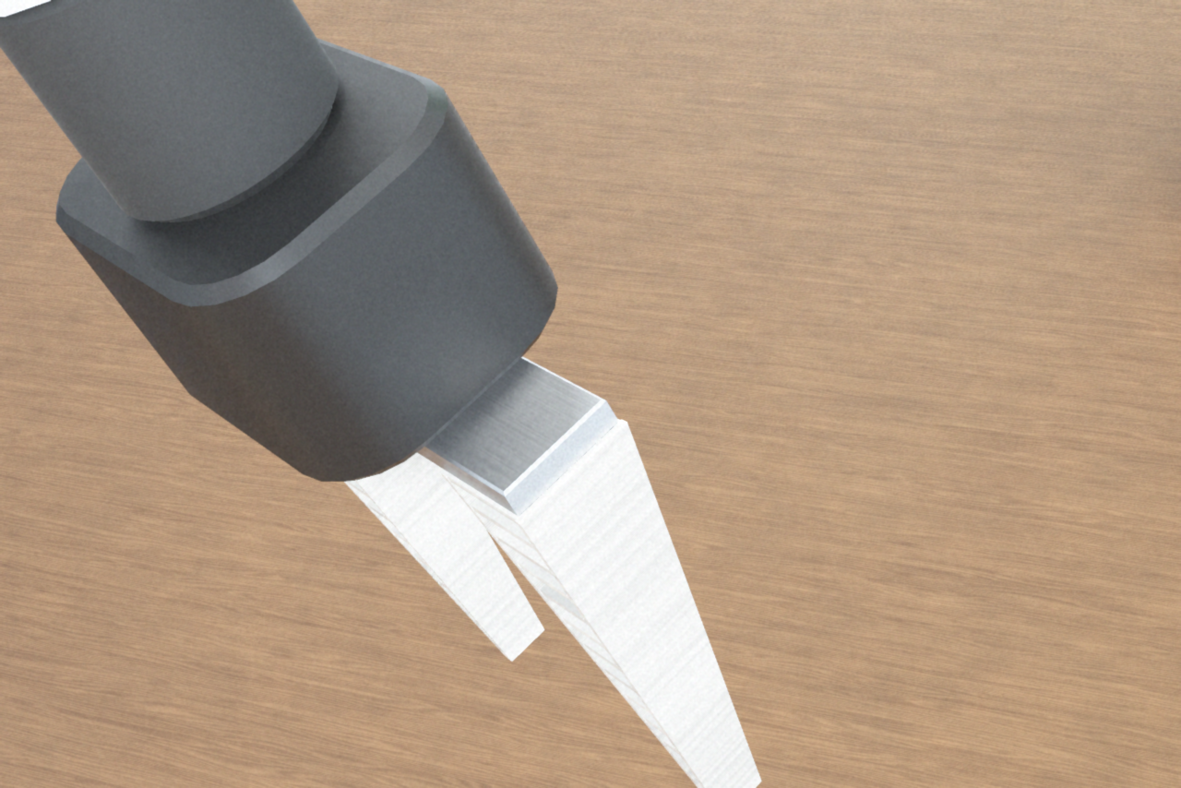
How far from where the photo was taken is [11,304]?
289.5cm

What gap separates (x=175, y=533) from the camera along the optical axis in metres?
2.380

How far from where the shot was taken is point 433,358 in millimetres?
353

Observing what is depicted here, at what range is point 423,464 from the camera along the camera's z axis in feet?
1.501

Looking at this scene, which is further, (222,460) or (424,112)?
(222,460)

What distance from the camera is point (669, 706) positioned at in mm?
397

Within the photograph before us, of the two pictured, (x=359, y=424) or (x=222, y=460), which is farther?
(x=222, y=460)

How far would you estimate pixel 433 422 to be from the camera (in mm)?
357

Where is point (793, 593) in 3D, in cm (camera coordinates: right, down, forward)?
(21.0, 20.7, 217.8)

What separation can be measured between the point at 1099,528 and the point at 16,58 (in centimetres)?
200.0

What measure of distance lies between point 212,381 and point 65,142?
122.44 inches

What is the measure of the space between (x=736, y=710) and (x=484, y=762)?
0.248 m

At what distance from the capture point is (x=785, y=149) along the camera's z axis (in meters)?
3.080

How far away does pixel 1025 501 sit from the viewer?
89.64 inches

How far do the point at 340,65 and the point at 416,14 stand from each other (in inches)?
133.23

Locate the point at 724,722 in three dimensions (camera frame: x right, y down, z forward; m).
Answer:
(0.026, 0.065, 0.413)

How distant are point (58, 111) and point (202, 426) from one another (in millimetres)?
2268

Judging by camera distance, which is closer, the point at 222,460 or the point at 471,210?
the point at 471,210

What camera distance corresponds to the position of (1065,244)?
2755 mm

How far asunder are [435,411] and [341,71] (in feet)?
0.206

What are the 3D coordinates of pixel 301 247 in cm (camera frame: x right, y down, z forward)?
(-4.6, -2.3, 33.3)
